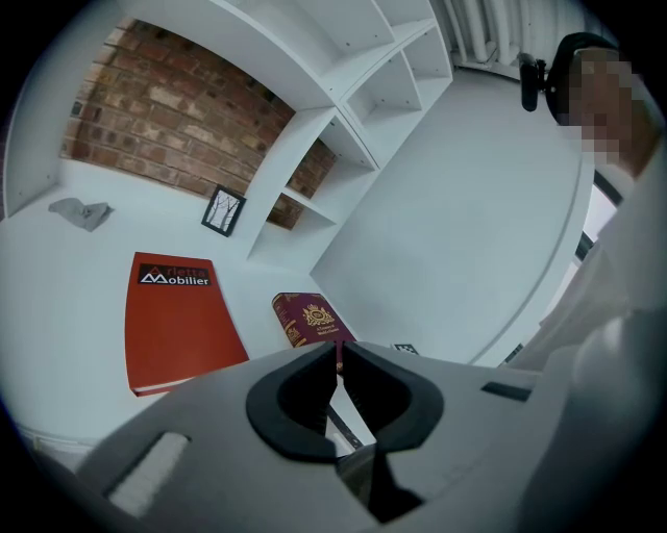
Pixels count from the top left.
Out of the spot at <327, 177> and the spot at <289, 150>, closest to the camera is the spot at <289, 150>.
Between the spot at <414, 358> and the spot at <231, 307>, the one closer to the camera is the spot at <414, 358>.
Looking through the camera, the spot at <476, 339> is about 52.8 centimetres away.
The real-world distance between the spot at <327, 177> and the spot at <414, 358> is approximately 74.5 centimetres.
